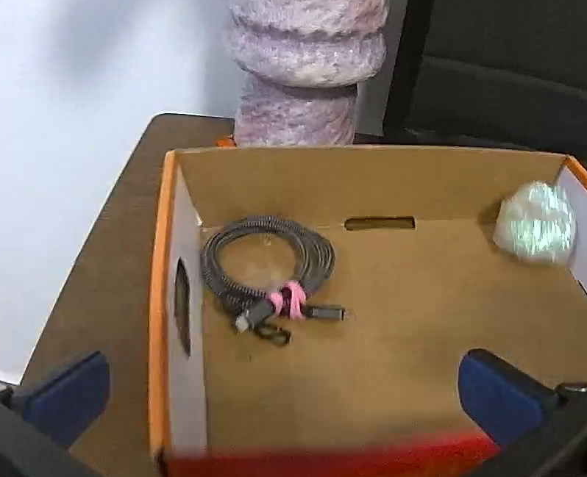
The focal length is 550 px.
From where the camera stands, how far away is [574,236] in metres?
0.39

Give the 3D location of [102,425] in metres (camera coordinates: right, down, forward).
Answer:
(-0.106, 0.105, 0.283)

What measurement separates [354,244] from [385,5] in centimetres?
18.9

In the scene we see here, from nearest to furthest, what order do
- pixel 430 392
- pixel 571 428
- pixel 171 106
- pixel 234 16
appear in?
1. pixel 571 428
2. pixel 430 392
3. pixel 234 16
4. pixel 171 106

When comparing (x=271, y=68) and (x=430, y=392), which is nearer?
(x=430, y=392)

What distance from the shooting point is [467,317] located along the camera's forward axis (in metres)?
0.37

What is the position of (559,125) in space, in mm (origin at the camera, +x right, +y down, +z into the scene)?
(226, -95, 422)

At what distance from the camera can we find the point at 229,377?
317 mm

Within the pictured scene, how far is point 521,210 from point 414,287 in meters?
0.11

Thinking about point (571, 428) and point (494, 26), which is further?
point (494, 26)

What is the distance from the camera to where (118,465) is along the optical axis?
0.27 m

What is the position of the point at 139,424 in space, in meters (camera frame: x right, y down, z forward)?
(-0.086, 0.104, 0.287)

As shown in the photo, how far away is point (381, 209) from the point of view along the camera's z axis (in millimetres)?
426

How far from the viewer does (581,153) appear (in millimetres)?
434

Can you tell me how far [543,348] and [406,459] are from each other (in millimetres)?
183

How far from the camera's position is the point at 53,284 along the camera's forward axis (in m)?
0.78

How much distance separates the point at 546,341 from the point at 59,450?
1.175ft

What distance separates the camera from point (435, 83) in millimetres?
409

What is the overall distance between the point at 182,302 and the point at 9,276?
0.61m

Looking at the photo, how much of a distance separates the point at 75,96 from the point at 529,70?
468mm

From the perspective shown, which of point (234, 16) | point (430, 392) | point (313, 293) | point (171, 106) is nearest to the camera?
point (430, 392)

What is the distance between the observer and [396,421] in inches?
11.97

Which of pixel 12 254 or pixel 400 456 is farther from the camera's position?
pixel 12 254
